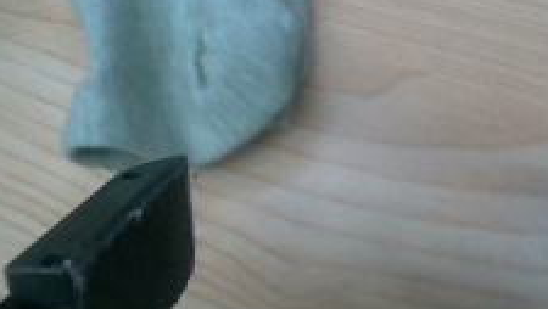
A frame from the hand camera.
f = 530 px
Could you figure out which of the point at column 490, row 173 and the point at column 154, row 81 is farther away?
It would be the point at column 154, row 81.

Check if the point at column 442, row 96 is closer to camera than the point at column 407, row 283.
No

checking depth order, the point at column 127, row 47 or the point at column 261, row 293 nearer the camera?
The point at column 261, row 293 is closer to the camera.

Not the pixel distance, the real one: how far is the point at column 442, row 96 from the point at column 490, row 173? Give it in cm.
~2.9 cm

Report the depth value at the point at column 222, row 208. Give it in cm.
Depth: 15.2 cm.

